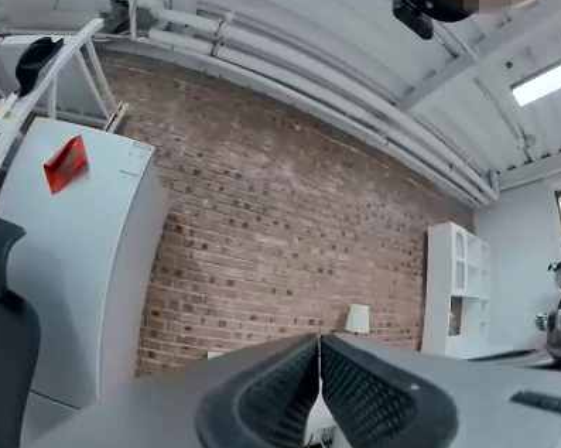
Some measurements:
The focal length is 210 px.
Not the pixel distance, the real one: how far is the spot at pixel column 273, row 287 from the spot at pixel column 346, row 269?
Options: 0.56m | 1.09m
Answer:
0.56m
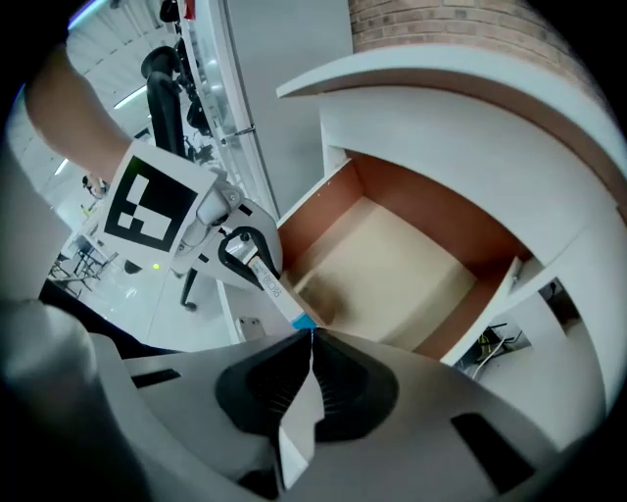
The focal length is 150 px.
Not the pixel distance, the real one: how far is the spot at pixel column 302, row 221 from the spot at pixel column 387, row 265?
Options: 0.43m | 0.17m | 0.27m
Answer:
0.17m
